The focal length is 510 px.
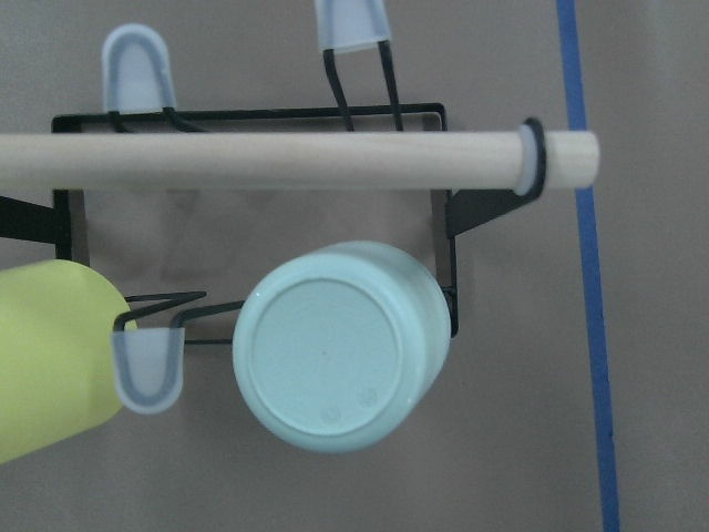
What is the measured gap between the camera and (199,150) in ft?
0.42

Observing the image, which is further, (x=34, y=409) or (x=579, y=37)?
(x=579, y=37)

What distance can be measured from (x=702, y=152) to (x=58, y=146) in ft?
1.07

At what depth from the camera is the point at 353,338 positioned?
147 millimetres

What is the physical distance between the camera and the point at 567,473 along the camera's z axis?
0.980 feet

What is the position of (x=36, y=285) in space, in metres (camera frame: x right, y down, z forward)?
(-0.121, 0.007, 0.196)

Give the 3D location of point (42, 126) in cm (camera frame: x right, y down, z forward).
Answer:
(-18.9, -8.6, 31.0)

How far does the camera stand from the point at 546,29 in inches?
11.84

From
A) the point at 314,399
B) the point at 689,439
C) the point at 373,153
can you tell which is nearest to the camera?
the point at 373,153

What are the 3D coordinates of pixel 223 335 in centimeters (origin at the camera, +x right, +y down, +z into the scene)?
(-7.8, 4.0, 30.6)

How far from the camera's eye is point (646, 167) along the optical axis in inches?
11.73

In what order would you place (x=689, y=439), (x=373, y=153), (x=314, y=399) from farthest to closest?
(x=689, y=439) > (x=314, y=399) > (x=373, y=153)

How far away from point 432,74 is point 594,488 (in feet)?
0.85

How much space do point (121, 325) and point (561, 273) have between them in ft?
0.79

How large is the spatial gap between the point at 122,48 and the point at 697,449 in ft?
1.14

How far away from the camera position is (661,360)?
0.30 m

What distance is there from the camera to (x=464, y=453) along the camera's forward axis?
11.84 inches

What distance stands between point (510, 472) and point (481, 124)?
20.4cm

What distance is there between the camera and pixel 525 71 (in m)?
0.30

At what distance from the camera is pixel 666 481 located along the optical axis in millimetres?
297

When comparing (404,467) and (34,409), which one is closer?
(34,409)

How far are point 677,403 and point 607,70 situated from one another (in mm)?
198
